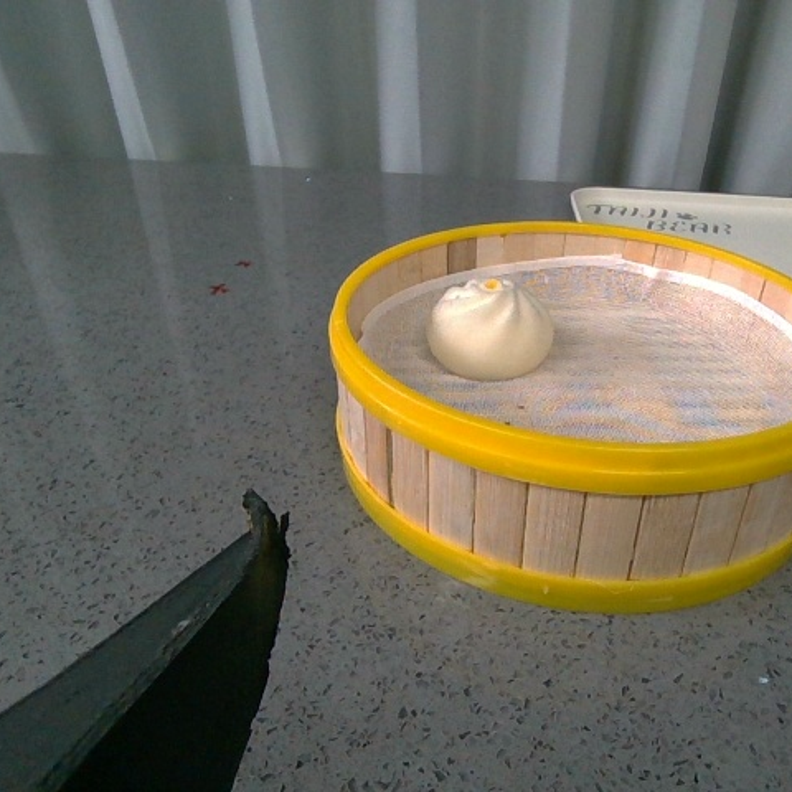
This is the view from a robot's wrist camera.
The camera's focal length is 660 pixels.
For it to be horizontally centred in the picture, the yellow-rimmed wooden steamer basket located at (553,520) would have to travel to the left.
The way the small white bun must go, vertically in the frame, to land at the yellow-rimmed wooden steamer basket located at (553,520) is down.
The correct sideways move for the gripper to avoid the small white bun is to the right.
